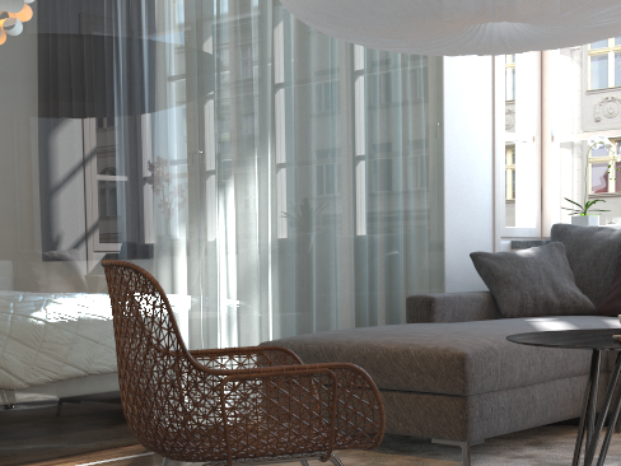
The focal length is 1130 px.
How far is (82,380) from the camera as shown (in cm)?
393

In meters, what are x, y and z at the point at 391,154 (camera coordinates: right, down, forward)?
(0.38, -0.36, 5.33)

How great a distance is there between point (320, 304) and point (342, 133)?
2.54 feet

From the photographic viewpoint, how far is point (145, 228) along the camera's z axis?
418cm

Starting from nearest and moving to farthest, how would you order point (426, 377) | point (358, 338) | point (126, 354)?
point (126, 354) < point (426, 377) < point (358, 338)

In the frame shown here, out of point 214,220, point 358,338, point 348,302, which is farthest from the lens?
point 348,302

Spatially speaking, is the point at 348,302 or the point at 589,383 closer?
the point at 589,383

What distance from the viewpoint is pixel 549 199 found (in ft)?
20.7

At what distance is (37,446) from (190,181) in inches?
46.7

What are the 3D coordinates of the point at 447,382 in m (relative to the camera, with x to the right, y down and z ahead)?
(0.46, 0.50, 3.73)

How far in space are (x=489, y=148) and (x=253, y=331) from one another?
198 cm

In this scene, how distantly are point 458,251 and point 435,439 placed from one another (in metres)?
2.04

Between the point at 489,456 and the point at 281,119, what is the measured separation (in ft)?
5.56

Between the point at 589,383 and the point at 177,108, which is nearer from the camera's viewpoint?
the point at 589,383

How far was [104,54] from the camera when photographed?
408 centimetres

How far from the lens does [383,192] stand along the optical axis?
208 inches

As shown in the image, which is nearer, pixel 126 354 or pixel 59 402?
pixel 126 354

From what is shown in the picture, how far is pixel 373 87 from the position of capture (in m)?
5.24

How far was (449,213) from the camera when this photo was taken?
5.68 metres

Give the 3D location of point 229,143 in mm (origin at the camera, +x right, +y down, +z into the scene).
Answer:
(-321, -352, 4530)

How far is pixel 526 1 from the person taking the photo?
11.2 feet

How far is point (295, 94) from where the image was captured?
4.84 meters

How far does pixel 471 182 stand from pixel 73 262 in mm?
2545
